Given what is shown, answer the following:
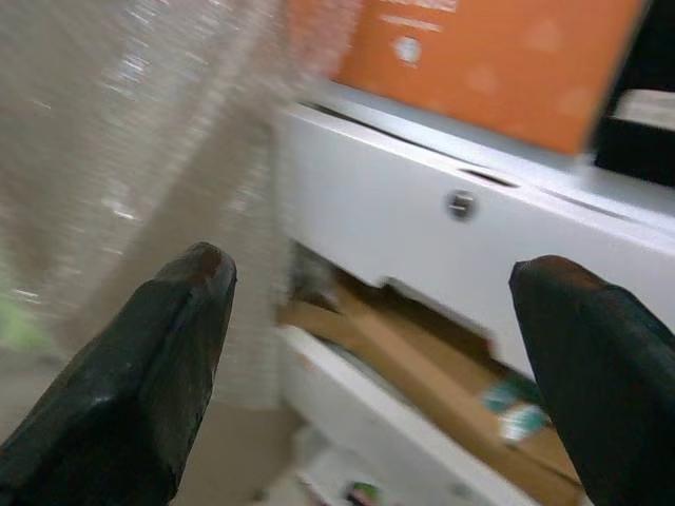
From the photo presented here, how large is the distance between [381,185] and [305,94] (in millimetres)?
97

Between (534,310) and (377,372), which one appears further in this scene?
(377,372)

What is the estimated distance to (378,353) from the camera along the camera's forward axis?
0.475m

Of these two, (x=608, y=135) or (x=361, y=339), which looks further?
(x=361, y=339)

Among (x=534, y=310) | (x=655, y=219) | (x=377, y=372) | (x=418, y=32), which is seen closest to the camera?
(x=534, y=310)

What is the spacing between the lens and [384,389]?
47.1 centimetres

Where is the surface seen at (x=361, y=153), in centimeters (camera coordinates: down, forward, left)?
(-7.6, 34.3, -1.9)

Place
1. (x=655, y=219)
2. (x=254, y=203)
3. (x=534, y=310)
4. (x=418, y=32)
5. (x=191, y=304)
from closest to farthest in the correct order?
(x=191, y=304), (x=534, y=310), (x=655, y=219), (x=418, y=32), (x=254, y=203)

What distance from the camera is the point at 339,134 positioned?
348 millimetres

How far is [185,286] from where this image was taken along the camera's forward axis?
73 mm

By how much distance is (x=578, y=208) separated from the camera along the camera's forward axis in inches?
10.41

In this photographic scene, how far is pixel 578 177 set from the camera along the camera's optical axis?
0.271 meters

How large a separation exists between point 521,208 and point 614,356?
0.230 metres

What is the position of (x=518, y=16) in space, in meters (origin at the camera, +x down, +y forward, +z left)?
(-0.137, 0.252, -0.107)

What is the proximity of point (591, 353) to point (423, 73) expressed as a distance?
276 mm

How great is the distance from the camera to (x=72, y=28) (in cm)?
24.5

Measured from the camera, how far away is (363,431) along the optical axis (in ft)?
1.610

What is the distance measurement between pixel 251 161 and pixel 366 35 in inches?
5.26

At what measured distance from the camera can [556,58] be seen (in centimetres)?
24.8

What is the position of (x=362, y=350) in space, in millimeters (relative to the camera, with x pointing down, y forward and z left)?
(117, 487, -28)

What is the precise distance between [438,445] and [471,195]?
0.267 m

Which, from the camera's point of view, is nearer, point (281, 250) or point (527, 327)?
point (527, 327)

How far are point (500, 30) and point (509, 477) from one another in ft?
1.233
